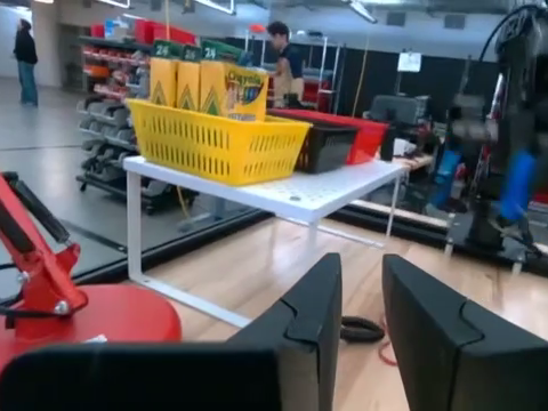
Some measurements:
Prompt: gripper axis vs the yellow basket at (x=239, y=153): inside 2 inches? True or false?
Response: False

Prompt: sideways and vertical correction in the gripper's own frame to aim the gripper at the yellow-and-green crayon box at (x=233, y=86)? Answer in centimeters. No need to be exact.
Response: left by 10, up by 5

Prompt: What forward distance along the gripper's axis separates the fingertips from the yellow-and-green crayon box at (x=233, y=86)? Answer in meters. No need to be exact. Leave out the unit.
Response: 0.27

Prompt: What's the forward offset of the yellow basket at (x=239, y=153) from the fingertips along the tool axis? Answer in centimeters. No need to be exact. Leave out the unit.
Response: 21

